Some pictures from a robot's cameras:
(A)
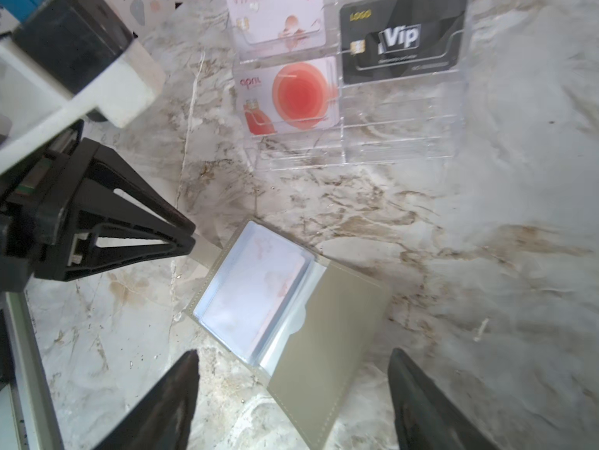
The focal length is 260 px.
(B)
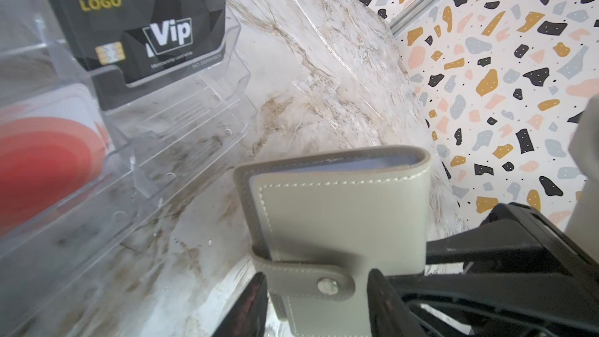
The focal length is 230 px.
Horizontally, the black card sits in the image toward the left.
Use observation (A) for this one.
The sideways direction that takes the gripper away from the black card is left.
